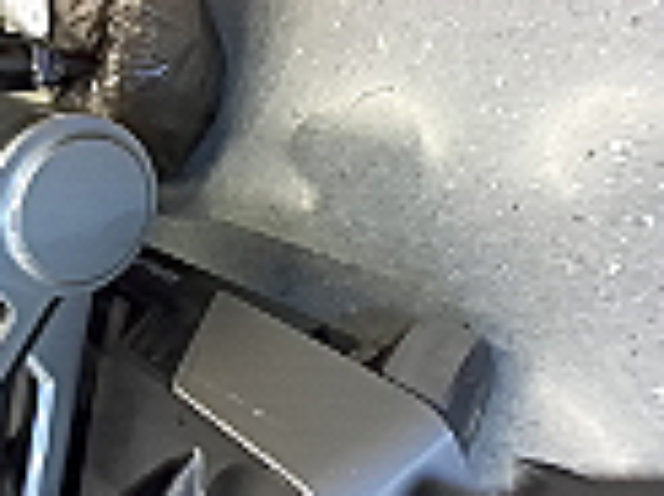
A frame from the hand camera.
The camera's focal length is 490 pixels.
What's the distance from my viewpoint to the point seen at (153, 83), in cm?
Looking through the camera, the point seen at (153, 83) is about 49.7 centimetres away.
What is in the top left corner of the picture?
It is something dark, shiny and crinkled, possibly plastic.
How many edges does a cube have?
Twelve edges
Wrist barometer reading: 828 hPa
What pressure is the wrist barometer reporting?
The wrist barometer is reporting 828 hPa.
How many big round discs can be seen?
There is one big round disc.
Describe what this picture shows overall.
A blurry close view looks onto a pale, speckled surface that seems to be a floor. Grey mechanical parts, probably the gripper, fill the lower left, and something dark and shiny sits in the upper left.
